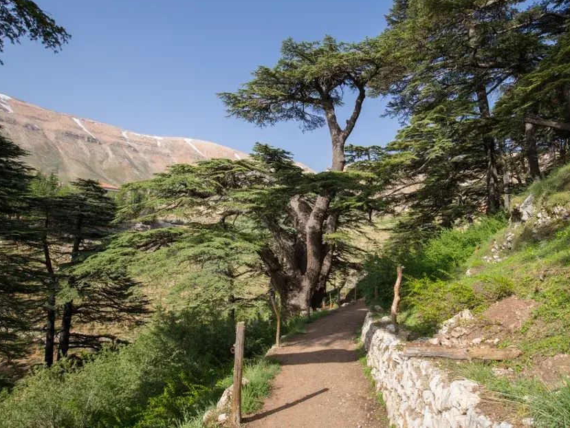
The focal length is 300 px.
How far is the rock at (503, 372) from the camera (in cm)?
362.9
